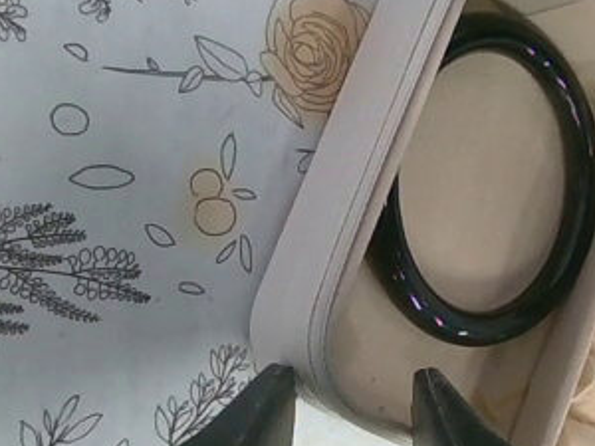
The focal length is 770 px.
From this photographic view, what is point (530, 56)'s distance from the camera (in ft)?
0.587

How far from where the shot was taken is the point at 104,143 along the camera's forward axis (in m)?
0.142

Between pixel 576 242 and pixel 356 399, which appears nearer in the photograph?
pixel 356 399

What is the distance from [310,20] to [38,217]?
0.222ft

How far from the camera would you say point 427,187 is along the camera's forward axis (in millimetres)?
172

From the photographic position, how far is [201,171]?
152 millimetres

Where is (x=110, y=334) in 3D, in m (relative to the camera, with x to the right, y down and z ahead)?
(-0.034, 0.021, 0.144)

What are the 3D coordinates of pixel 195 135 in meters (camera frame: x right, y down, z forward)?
(-0.019, -0.016, 0.151)

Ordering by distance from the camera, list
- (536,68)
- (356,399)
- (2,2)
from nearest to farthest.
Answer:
1. (2,2)
2. (356,399)
3. (536,68)

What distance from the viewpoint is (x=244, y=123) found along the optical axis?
0.156m

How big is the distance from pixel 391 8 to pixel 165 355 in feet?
0.273

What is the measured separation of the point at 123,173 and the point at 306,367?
4.8cm

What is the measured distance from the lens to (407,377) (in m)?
0.172

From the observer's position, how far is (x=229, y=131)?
0.508 ft

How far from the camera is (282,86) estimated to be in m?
0.161

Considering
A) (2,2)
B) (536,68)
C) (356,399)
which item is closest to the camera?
(2,2)

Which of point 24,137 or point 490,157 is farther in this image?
point 490,157

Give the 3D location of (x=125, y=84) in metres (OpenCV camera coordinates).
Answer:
(-0.030, -0.025, 0.144)

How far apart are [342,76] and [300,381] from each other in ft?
0.218

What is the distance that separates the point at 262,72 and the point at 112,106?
0.032 meters

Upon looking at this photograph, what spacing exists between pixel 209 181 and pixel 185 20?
0.030m

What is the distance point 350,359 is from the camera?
16.4 centimetres
